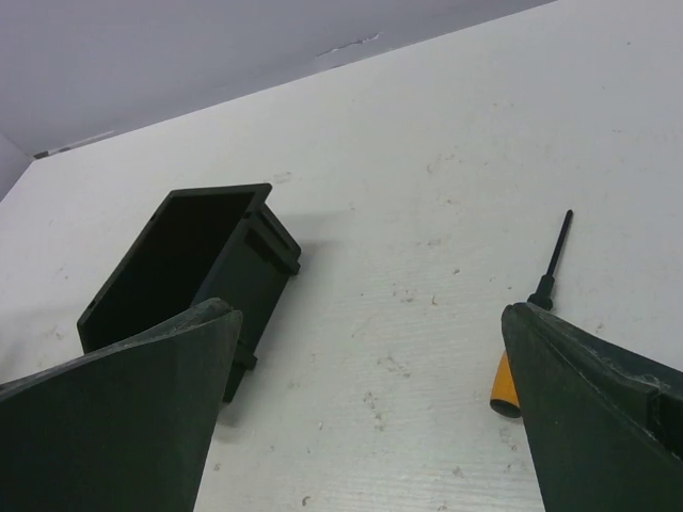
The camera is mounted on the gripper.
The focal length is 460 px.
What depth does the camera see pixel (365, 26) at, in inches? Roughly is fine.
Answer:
roughly 24in
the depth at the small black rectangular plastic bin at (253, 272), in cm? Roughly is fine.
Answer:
roughly 36cm
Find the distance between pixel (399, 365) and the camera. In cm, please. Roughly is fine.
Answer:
roughly 31cm
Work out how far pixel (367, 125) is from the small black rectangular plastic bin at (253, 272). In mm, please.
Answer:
roughly 230mm
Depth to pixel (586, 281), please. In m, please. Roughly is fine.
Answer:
roughly 0.29m
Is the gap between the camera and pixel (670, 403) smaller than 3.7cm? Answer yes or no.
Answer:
no
